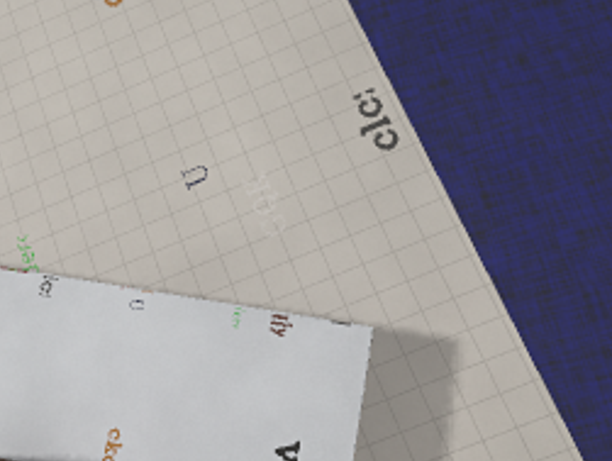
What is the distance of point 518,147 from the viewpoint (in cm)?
29.0

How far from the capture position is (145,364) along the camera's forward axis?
249 millimetres

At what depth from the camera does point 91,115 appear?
30.6cm

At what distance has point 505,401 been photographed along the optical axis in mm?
262

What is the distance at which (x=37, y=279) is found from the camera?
26.1 cm

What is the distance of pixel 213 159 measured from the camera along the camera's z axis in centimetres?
29.7

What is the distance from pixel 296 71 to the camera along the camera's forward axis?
30.6 centimetres
